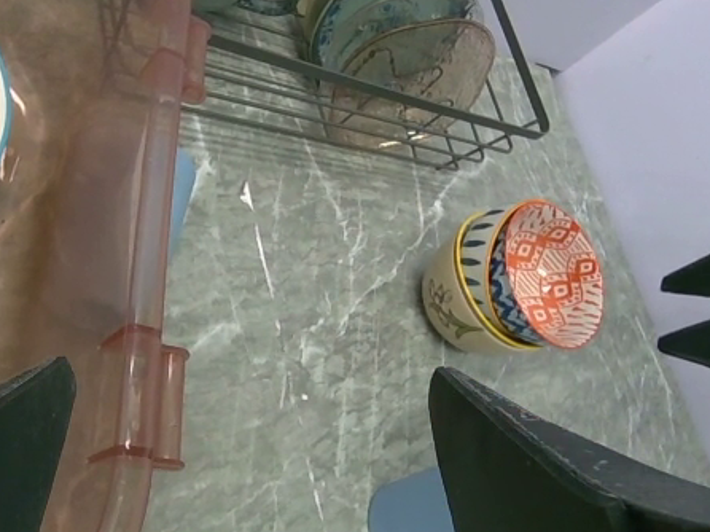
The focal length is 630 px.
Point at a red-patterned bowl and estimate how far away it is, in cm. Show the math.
Pixel: (553, 268)
Edges: (531, 202), (579, 345)
Apparent size = sqrt((579 - 531)**2 + (345 - 202)**2) = 151 px
Physical size ~ 11.9 cm
Depth = focal length * physical size / apparent size = 630 * 11.9 / 151 = 49.6 cm
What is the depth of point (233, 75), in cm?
53.1
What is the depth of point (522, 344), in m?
0.488
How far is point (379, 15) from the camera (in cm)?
51.5
